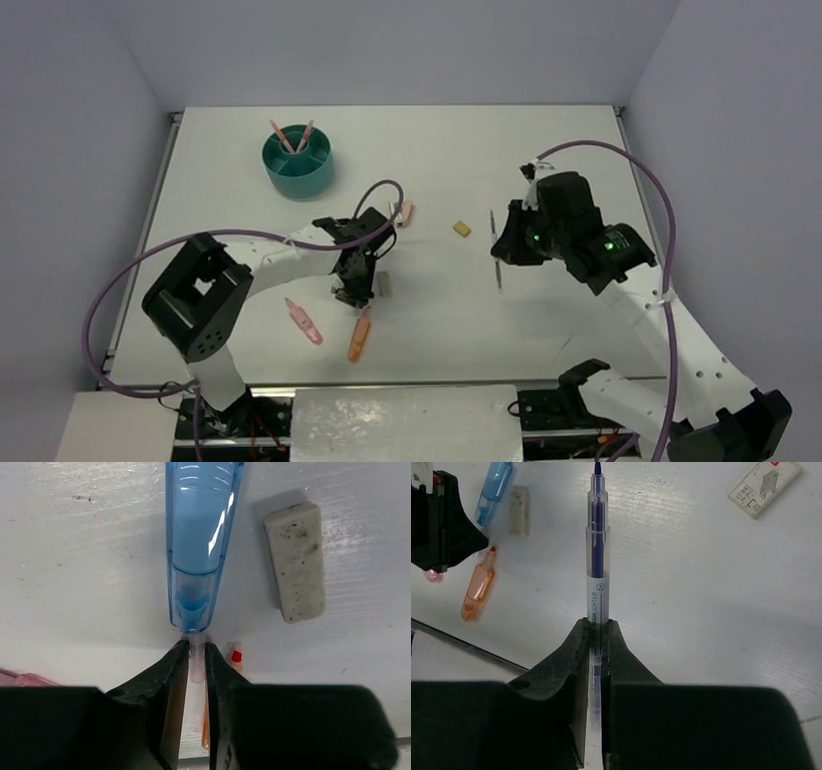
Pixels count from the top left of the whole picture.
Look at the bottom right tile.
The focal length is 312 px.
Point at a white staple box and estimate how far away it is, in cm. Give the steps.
Position in the image: (765, 481)
Opposite edges: (751, 469), (777, 494)
Span in the image = sqrt((777 - 751)**2 + (494 - 469)**2) = 36 px
True span ~ 3.0 cm
Depth = focal length * true span / span in the image = 312 * 3.0 / 36 = 26.0 cm
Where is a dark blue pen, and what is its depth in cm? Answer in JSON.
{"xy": [597, 542], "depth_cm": 12.4}
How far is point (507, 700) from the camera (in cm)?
3.6
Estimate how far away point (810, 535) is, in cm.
26.9
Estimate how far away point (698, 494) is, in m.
0.298
